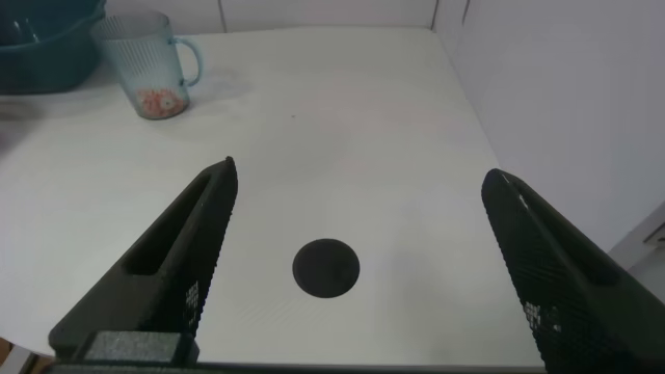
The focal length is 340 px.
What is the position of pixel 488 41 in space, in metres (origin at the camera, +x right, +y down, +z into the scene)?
(0.203, -0.192, 0.429)

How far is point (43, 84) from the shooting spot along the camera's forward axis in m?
0.457

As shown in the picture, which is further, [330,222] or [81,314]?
[330,222]

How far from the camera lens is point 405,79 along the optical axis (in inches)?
20.37

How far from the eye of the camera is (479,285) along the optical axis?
0.289 metres

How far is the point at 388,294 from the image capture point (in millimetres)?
282

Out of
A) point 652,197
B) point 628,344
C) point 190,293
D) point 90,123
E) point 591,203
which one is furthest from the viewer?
point 90,123

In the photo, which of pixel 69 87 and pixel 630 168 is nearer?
pixel 630 168

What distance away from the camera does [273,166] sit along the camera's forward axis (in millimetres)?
384

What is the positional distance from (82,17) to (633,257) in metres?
0.764

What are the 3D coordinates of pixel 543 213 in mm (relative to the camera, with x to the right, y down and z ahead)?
(62, 7, 96)

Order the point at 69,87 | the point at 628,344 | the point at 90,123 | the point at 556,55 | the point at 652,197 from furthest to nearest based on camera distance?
the point at 69,87 > the point at 90,123 > the point at 556,55 > the point at 652,197 > the point at 628,344

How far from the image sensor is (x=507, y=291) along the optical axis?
0.286 meters

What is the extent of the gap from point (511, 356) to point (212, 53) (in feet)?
1.921

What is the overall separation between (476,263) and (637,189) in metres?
0.127

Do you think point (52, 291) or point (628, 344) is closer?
point (628, 344)

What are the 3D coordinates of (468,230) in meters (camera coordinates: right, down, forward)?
(0.135, 0.038, 0.328)

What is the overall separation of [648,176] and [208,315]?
328 mm

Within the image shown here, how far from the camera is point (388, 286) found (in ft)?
0.943

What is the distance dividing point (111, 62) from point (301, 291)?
337 mm

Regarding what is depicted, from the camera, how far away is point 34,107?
45.6 centimetres

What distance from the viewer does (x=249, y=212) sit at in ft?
1.115

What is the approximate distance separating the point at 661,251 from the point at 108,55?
531 millimetres
